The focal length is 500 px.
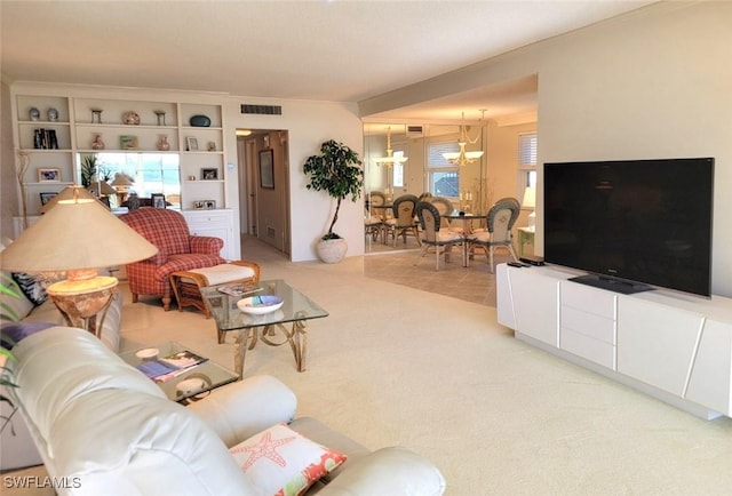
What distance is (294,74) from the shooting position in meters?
6.04

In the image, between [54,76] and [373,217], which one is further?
[373,217]

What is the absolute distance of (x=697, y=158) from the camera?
3.17 meters

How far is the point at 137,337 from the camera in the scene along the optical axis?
443cm

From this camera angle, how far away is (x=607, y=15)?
3822mm

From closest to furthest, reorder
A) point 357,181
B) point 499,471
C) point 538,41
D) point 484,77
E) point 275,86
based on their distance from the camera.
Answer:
point 499,471 < point 538,41 < point 484,77 < point 275,86 < point 357,181

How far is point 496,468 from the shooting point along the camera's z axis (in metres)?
2.38

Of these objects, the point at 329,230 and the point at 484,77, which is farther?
the point at 329,230

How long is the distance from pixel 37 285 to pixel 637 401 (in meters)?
4.32

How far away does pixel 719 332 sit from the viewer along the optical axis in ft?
8.77

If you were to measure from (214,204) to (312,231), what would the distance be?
1.67 metres

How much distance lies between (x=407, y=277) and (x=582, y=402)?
403 centimetres

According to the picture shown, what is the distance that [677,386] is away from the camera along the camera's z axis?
290cm

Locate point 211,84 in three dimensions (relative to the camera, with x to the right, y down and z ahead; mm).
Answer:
(-2047, -2168, 6617)

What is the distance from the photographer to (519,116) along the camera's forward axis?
28.7 ft

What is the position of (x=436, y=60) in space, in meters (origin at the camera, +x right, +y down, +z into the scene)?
(0.75, -2.00, 5.33)

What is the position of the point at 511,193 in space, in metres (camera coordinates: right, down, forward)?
(2.67, -0.99, 9.17)

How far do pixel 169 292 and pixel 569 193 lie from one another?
13.3 ft

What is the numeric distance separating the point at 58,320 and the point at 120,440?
2993mm

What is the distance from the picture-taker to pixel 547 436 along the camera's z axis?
2.68m

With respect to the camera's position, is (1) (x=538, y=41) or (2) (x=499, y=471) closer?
(2) (x=499, y=471)

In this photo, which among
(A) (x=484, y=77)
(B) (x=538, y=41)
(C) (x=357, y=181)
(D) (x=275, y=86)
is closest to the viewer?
(B) (x=538, y=41)

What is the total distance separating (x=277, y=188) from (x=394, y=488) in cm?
876
